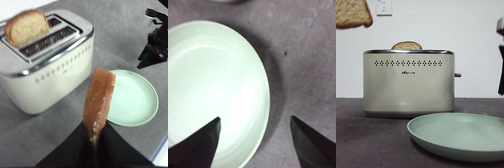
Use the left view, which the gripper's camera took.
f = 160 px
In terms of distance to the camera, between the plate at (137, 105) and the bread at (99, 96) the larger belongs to the plate.
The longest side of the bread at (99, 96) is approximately 50mm.
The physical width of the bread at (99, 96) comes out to 16mm.
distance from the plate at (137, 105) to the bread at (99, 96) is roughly 410mm
